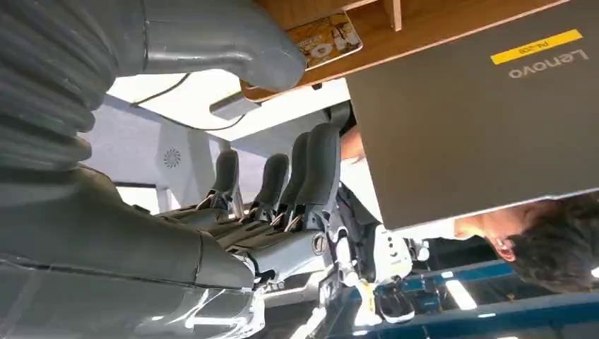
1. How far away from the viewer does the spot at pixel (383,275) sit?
Approximately 192 cm
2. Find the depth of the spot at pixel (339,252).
Approximately 195 cm
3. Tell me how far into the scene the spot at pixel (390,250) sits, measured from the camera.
Approximately 195 cm
